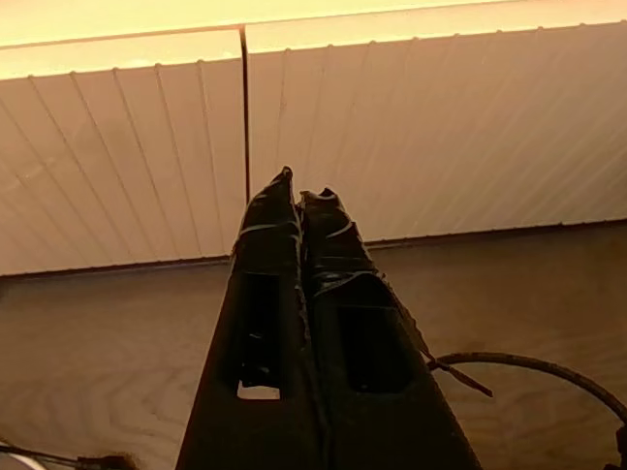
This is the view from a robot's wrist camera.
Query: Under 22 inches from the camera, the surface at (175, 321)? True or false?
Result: false
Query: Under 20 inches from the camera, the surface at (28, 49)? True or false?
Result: true
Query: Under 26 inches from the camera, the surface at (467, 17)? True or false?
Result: true
